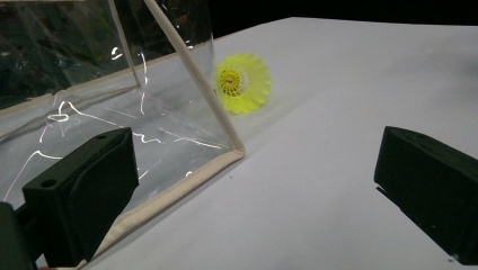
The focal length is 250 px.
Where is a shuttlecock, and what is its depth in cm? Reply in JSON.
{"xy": [242, 82], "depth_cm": 27.6}
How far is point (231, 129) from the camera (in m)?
0.205
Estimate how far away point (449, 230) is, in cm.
6.3
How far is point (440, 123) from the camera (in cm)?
22.4
